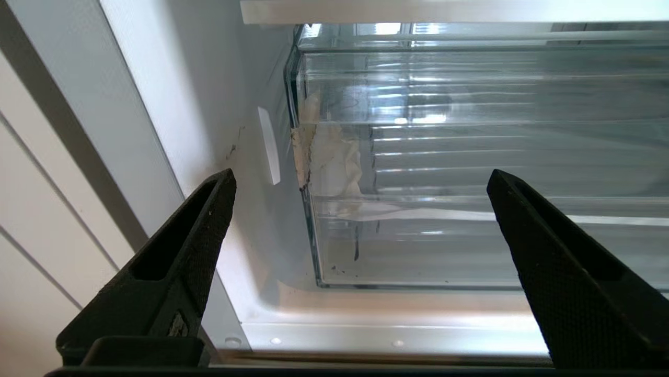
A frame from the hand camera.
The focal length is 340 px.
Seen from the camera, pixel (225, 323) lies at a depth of 23.2 cm.
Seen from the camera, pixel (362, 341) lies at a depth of 24.1 cm.
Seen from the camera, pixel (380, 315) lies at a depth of 23.1 cm.
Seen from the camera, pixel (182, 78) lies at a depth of 12.3 cm.
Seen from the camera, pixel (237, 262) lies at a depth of 19.9 cm.
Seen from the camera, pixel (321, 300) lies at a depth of 23.2 cm.
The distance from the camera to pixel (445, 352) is 24.7 cm.
